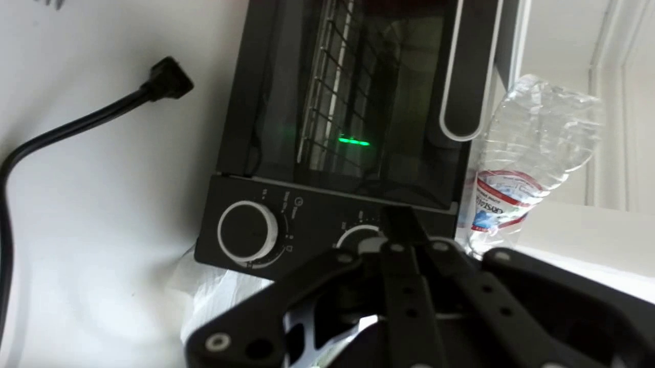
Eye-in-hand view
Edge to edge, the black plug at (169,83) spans 0.024 metres.
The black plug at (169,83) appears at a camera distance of 0.236 metres.
